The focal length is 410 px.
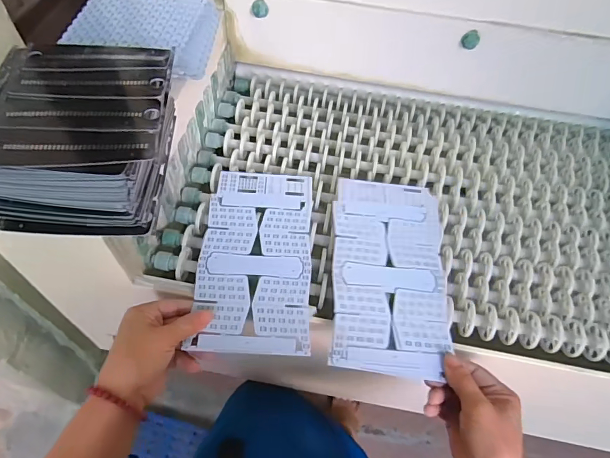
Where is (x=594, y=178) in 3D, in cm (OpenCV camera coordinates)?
(43.3, -7.6, 62.6)

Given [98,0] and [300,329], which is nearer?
[300,329]

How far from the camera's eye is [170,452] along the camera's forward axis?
1.167 metres

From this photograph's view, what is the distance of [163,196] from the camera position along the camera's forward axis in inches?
19.98

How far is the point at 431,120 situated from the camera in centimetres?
67.6

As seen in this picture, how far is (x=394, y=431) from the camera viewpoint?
1.258 meters

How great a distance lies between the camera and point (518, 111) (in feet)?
2.335

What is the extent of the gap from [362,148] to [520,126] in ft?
0.892

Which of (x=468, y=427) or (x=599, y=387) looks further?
(x=599, y=387)

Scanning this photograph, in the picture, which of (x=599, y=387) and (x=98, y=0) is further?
(x=599, y=387)

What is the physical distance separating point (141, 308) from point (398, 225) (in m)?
0.314

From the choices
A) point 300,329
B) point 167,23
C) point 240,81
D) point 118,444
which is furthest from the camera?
point 240,81

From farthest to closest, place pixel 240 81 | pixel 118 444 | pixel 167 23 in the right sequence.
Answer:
pixel 240 81, pixel 167 23, pixel 118 444

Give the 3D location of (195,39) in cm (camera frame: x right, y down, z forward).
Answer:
(-14.0, -24.3, 52.7)

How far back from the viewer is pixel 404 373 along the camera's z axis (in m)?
0.423

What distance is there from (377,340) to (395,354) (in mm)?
23

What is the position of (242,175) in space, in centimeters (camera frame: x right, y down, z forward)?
(-8.4, -7.2, 55.7)

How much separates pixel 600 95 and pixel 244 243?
66.4cm

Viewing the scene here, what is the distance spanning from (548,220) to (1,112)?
2.102ft

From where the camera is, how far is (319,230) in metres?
0.540

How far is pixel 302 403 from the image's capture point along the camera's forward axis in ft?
2.623

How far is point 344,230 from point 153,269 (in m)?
0.235

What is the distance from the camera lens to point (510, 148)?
64.6 cm
